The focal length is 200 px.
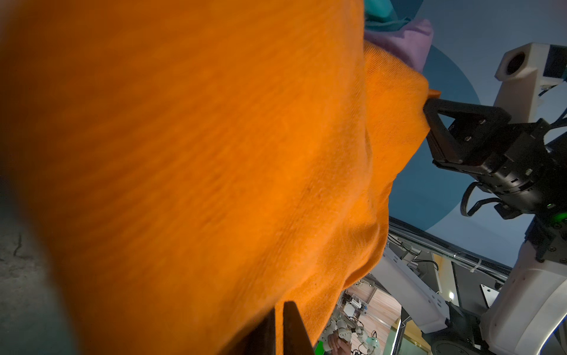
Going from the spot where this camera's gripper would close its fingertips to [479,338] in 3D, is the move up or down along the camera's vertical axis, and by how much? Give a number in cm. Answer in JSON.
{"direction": "down", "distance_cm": 20.7}

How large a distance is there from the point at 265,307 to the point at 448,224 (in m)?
0.770

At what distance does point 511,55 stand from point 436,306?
0.387 m

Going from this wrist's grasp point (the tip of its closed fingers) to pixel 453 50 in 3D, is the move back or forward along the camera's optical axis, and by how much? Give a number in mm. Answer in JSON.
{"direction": "forward", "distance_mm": 302}

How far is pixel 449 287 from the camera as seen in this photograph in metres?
0.635

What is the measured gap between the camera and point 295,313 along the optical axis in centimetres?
8.0

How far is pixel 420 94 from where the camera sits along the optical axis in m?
0.214

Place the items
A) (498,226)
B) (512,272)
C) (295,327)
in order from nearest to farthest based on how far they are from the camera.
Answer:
(295,327) < (512,272) < (498,226)

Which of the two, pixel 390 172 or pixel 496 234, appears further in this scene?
pixel 496 234

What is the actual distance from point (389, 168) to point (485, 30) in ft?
1.224

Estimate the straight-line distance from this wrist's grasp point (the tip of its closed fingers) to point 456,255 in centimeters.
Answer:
79.6

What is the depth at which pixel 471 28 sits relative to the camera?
14.47 inches

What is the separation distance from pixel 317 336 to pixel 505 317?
0.395 meters

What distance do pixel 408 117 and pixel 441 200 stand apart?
20.55 inches

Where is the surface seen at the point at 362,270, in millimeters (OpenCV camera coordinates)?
(87, 89, 212)

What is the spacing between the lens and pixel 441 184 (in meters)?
0.570

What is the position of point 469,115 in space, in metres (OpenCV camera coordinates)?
(0.226, -0.074, 0.238)

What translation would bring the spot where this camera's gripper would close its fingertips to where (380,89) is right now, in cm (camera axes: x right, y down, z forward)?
(8.9, -12.7, 8.1)

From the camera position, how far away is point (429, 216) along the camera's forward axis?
64.3cm

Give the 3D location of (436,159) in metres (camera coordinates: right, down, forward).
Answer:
(0.215, -0.029, 0.274)

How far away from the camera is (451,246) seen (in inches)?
25.67

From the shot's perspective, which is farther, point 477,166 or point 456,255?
point 456,255

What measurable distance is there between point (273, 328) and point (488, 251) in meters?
0.848

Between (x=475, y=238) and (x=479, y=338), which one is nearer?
(x=479, y=338)

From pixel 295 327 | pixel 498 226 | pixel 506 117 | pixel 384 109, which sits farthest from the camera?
pixel 498 226

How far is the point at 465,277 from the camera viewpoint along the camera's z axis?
0.647 meters

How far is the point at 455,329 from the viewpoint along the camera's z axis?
35.7 centimetres
